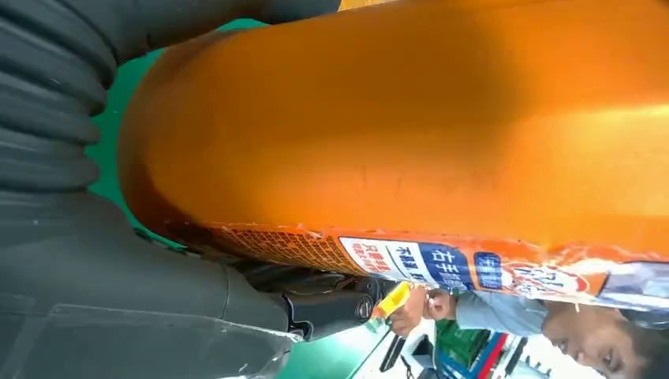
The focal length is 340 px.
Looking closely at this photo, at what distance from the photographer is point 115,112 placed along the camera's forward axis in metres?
0.227

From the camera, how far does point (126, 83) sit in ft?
0.740

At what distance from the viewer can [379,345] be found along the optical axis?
735 millimetres

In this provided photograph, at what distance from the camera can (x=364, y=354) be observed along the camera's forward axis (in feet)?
2.293

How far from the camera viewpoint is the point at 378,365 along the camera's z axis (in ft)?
2.565

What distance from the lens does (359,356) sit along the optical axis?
2.237ft
